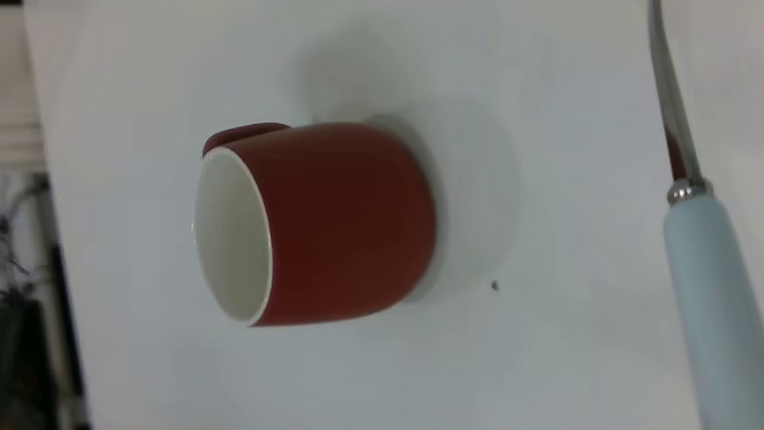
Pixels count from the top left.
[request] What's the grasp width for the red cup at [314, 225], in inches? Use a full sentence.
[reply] Side to side, the width of the red cup at [314, 225] is about 4.5 inches.
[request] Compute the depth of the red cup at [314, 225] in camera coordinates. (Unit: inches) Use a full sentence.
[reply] The red cup at [314, 225] lies at roughly 13.4 inches from the camera.
